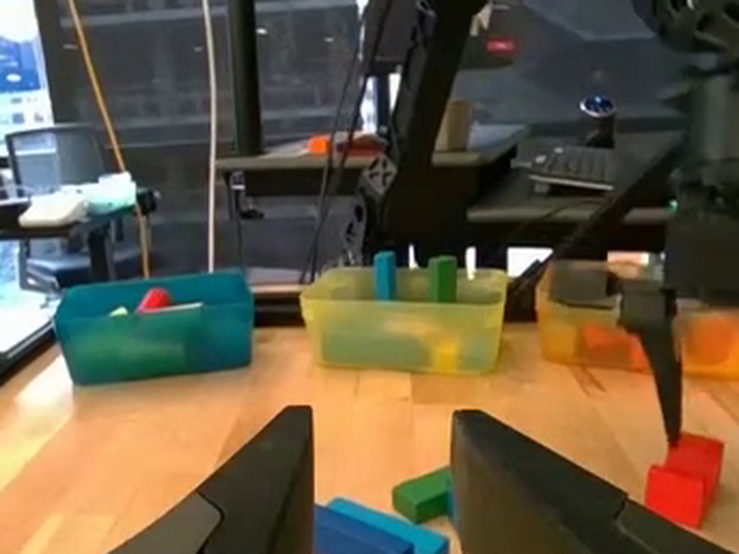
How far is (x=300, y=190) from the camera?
117.3 cm

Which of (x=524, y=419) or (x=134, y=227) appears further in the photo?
(x=134, y=227)

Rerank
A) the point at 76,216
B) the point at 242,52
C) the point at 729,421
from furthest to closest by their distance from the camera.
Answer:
1. the point at 76,216
2. the point at 242,52
3. the point at 729,421

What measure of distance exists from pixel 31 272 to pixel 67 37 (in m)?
1.08

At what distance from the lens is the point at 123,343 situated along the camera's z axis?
0.61 metres

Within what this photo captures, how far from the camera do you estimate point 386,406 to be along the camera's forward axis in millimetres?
569

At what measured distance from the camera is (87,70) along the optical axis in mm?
3031

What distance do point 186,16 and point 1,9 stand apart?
0.86m

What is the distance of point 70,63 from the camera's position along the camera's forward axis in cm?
313.2

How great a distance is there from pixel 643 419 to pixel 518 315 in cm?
24.4

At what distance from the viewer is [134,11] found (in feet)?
10.11

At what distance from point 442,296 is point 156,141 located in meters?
2.80

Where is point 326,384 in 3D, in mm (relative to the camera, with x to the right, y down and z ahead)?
(-40, 96, 617)

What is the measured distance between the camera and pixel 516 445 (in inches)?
3.58

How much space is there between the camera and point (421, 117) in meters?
0.68

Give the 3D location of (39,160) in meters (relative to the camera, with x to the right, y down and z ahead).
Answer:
(-1.540, -0.544, 3.153)

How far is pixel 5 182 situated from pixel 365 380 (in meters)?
2.19

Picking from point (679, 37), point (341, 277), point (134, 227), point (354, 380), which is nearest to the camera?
point (679, 37)

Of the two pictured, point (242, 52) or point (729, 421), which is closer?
point (729, 421)

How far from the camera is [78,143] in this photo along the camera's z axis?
10.432 ft

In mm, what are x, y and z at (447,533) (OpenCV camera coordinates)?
(44, 149, 400)

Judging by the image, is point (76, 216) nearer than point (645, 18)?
No

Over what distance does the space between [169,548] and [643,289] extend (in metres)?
0.39
